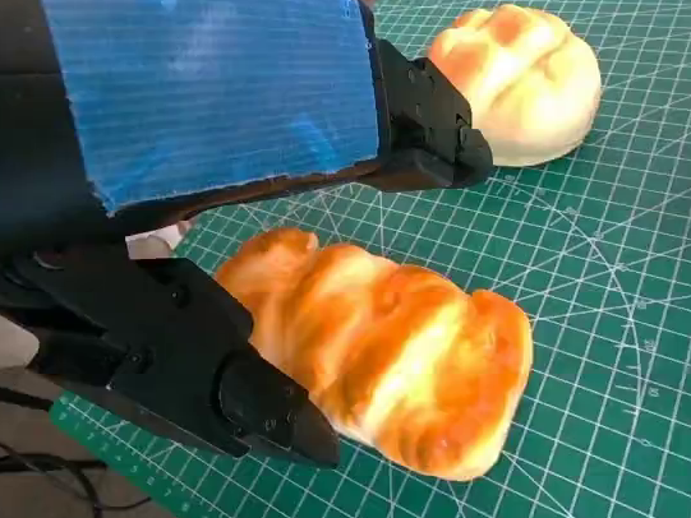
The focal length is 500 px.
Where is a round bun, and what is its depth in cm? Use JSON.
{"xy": [520, 78], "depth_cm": 19.7}
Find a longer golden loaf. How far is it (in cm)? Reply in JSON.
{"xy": [394, 354], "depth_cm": 13.9}
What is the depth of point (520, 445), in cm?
15.8
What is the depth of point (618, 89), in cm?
23.4
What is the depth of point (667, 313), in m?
0.170
